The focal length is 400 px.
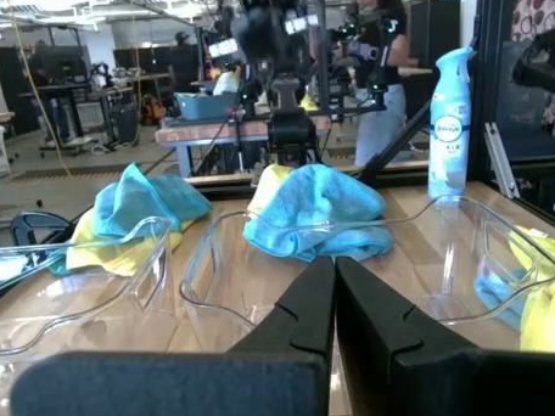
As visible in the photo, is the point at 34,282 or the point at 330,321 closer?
the point at 330,321

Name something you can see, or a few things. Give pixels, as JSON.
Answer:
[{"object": "person", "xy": [391, 107]}]

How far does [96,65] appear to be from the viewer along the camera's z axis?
442.6 centimetres

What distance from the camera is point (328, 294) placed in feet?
0.256

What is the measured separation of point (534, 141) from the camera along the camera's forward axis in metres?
0.764

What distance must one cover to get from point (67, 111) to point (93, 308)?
4837 mm

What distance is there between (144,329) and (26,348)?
0.101m

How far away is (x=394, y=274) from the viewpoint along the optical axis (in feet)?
1.485

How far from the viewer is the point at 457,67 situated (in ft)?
1.854

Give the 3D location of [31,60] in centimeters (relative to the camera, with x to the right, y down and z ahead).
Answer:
(-260.8, -157.0, 430.8)

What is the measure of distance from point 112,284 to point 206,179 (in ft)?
1.308

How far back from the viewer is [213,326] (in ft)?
1.295

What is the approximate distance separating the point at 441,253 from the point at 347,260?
431 mm

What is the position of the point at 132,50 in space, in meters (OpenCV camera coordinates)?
(-1.597, -1.739, 4.427)

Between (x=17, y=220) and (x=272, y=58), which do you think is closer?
(x=272, y=58)

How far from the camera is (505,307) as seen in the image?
0.349 metres

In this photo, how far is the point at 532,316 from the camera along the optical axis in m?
0.288

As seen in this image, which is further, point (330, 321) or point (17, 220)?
point (17, 220)
